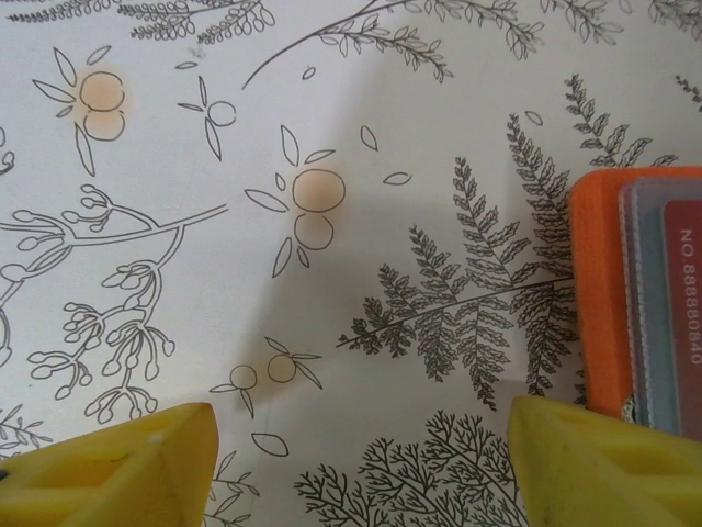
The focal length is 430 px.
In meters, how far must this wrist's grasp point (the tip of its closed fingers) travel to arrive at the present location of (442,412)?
0.021

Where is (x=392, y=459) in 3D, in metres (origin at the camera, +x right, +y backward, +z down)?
(0.009, -0.101, 0.046)

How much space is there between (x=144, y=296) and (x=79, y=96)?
52mm

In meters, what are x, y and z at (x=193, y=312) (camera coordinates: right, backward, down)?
(-0.038, -0.101, 0.011)

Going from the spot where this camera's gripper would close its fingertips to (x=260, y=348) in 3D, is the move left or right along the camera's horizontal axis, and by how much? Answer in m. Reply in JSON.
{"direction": "left", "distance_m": 0.024}

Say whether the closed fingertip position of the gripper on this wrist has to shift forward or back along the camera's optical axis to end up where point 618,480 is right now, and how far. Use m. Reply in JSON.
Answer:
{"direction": "back", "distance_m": 0.035}

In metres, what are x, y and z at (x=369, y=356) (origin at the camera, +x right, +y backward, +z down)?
(0.003, -0.102, 0.022)

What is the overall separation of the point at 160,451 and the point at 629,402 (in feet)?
0.298

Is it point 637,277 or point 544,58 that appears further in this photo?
point 544,58

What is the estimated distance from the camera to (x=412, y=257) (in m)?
0.105

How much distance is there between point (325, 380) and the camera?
0.101 meters

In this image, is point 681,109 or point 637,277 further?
point 681,109

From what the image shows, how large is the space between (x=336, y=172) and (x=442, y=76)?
0.122ft

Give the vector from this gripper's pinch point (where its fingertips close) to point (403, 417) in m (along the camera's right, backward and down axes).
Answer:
(0.010, -0.008, 0.002)

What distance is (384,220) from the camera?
10.5cm

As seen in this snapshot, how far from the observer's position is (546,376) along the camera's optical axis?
0.104 m

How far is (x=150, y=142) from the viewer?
0.338ft

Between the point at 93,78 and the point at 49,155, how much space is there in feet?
0.071

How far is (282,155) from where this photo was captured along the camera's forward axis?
10.5 cm

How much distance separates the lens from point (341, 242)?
104 millimetres

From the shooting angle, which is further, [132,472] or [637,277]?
[637,277]

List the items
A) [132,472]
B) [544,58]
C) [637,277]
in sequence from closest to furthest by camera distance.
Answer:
[132,472], [637,277], [544,58]

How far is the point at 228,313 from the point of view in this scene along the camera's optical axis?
10.1 cm

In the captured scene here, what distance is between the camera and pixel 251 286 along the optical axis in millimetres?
102

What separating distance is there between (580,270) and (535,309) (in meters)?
0.016

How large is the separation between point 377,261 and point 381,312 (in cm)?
1.2

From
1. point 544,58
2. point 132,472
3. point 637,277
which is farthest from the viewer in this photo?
point 544,58
